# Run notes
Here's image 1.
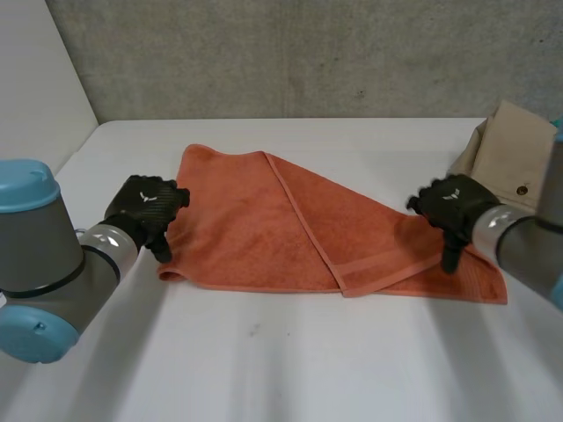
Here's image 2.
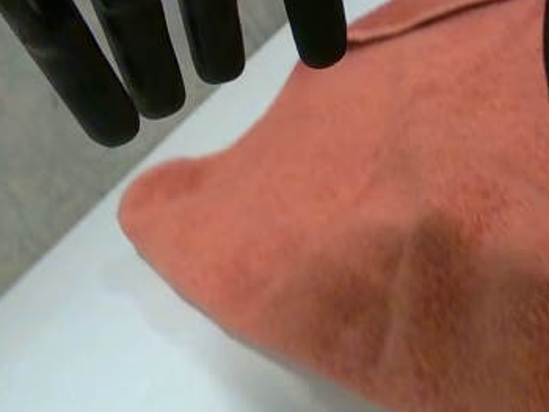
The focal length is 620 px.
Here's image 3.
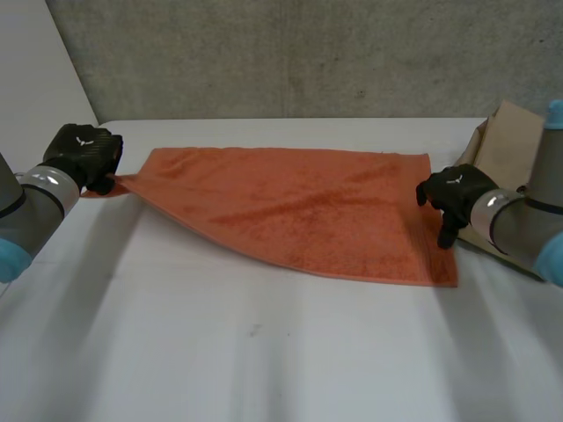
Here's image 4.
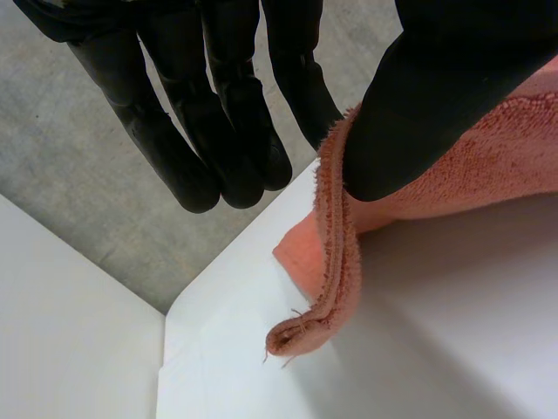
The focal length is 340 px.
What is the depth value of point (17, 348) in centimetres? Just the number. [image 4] 31.8
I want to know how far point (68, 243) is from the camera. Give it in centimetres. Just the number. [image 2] 61.6
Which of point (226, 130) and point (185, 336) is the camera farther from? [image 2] point (226, 130)
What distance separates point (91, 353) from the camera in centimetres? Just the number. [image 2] 39.5
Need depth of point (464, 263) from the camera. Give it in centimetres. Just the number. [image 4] 23.8
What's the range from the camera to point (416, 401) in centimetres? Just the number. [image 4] 19.8
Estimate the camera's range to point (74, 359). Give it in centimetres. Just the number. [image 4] 35.8
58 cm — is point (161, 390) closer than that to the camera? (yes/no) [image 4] Yes
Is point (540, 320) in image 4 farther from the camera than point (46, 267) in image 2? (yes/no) No
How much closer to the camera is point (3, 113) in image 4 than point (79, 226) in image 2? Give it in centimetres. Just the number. 16.8
